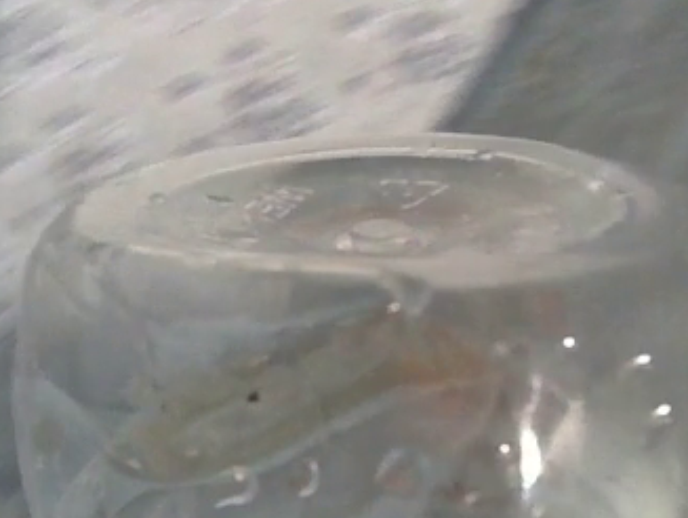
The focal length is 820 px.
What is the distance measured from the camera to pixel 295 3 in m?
0.39

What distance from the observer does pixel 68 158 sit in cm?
38.9

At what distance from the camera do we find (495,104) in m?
0.43

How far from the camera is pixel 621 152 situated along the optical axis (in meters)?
0.36

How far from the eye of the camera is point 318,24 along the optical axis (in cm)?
39.7

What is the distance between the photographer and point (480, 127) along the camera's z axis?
0.44 metres

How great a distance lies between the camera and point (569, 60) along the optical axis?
39.7 centimetres

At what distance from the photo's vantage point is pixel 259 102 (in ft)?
1.35

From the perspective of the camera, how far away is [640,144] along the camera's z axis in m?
0.36

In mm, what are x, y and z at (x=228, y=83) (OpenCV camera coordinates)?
(-54, -81, 398)

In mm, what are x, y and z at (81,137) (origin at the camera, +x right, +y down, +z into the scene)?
(-119, -54, 385)

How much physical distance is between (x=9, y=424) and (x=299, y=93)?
260 millimetres

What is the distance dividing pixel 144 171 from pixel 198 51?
0.07 m

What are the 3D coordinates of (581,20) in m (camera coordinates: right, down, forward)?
(0.112, -0.111, 0.395)

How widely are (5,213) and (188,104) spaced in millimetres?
100

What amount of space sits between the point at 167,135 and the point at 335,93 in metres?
0.09

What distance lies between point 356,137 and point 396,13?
6.9cm
